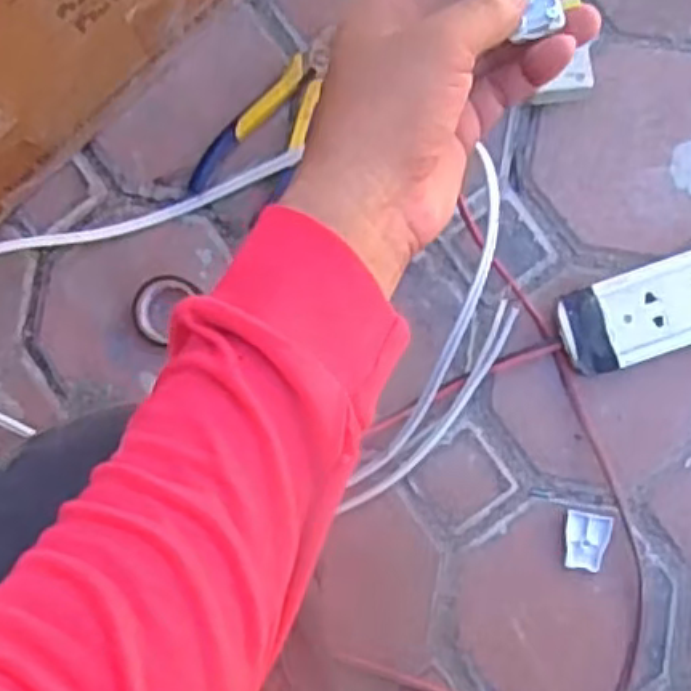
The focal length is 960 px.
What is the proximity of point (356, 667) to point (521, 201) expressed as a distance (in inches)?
13.37

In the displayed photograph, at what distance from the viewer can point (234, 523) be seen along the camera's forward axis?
30.5 cm

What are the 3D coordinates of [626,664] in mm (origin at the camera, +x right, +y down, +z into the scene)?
(191, 217, 658)

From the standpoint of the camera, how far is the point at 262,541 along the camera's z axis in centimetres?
31.2

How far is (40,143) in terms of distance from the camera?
635mm

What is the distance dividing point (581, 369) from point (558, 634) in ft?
0.602

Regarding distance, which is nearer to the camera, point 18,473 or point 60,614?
point 60,614

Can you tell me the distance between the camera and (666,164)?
68.2cm

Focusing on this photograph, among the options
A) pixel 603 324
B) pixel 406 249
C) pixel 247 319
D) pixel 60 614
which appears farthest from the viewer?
pixel 603 324

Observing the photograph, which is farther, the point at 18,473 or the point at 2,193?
the point at 2,193

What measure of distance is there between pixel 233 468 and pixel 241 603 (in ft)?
0.139

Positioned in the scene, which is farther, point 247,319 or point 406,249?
point 406,249

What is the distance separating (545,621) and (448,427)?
150 mm

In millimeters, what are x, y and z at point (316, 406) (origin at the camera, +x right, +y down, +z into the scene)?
(-10, 20, 319)

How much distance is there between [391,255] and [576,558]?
38.6 cm

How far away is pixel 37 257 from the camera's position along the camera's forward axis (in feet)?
2.287

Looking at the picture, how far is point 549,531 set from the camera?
663 millimetres

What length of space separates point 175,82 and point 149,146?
0.162 ft

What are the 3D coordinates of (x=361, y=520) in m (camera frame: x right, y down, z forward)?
(0.011, 0.118, 0.655)

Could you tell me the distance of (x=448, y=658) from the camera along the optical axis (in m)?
0.663

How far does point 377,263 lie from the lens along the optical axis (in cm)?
34.4

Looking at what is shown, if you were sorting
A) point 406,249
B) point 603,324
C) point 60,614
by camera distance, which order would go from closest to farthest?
point 60,614 → point 406,249 → point 603,324

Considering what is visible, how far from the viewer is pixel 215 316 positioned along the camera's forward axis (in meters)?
0.316
